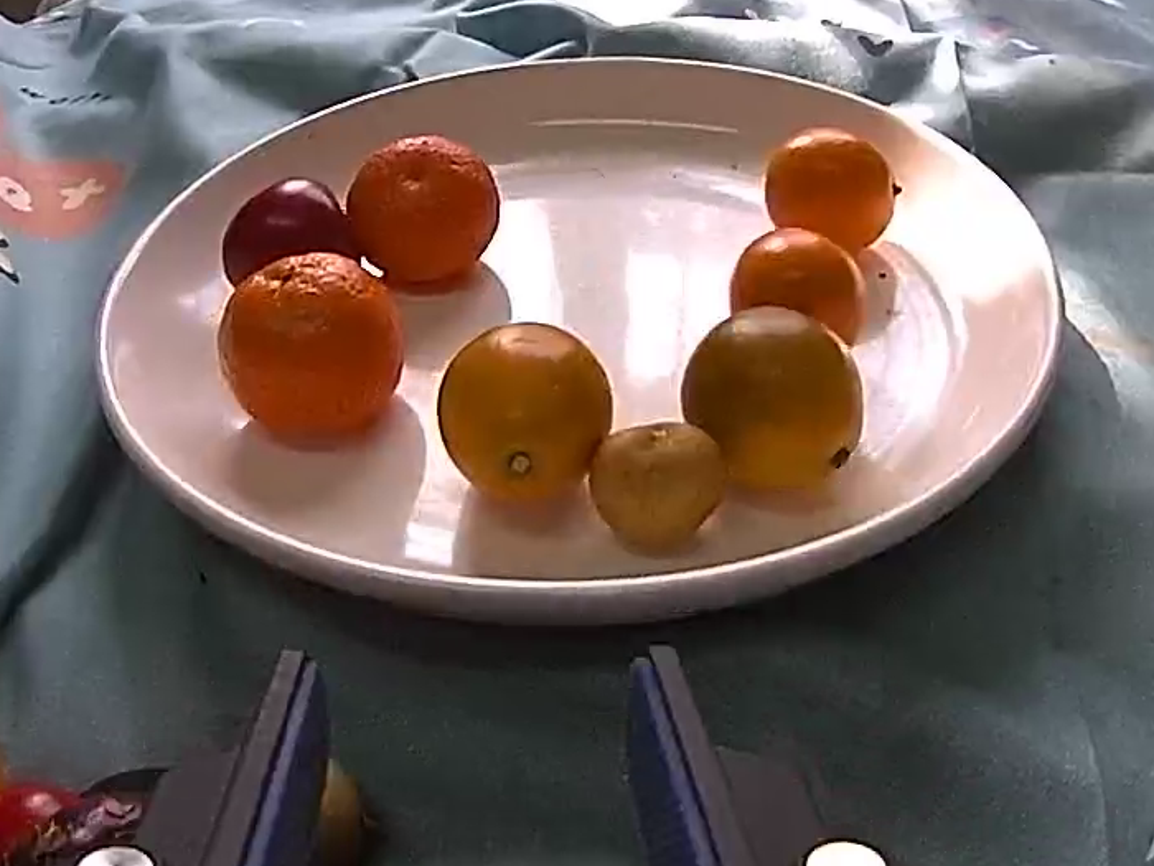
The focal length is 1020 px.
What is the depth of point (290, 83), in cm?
38.7
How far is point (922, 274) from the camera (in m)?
0.269
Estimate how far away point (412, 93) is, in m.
0.354
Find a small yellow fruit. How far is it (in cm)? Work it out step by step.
Position in the image: (660, 484)
Edge pixels: (611, 529), (705, 434)
Size in pixels = sqrt((705 - 611)^2 + (529 - 434)^2) = 134 px
Actual size ≈ 2.7 cm
Depth = focal length * actual size / size in pixels = 1020 * 2.7 / 134 = 20.6 cm
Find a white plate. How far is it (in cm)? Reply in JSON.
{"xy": [632, 207], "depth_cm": 32.0}
